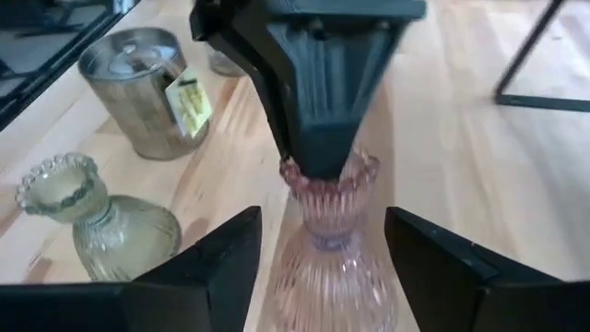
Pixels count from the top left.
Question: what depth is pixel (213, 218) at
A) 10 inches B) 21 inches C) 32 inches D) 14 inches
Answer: A

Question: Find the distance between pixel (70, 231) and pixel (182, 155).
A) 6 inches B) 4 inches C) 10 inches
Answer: B

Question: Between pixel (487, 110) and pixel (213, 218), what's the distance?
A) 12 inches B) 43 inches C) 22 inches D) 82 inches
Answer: A

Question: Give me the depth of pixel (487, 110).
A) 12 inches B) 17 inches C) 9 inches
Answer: A

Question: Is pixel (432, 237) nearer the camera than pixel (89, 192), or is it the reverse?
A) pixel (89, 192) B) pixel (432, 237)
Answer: B

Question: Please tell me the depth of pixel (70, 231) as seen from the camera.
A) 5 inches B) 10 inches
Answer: B

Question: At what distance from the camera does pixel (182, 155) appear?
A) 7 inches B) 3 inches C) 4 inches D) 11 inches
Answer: D

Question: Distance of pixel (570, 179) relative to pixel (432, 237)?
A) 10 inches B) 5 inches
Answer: A

